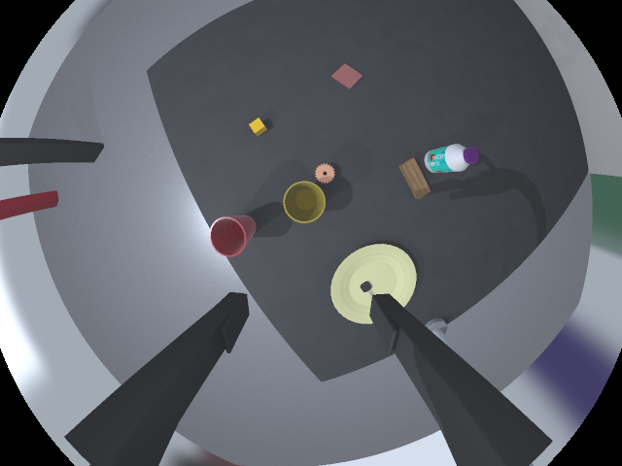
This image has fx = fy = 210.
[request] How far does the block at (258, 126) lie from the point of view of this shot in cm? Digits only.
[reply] 36.7
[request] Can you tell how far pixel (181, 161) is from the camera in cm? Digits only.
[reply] 40.4
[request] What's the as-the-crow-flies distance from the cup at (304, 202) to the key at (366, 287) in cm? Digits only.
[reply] 24.1
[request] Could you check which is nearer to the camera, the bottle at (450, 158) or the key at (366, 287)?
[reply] bottle
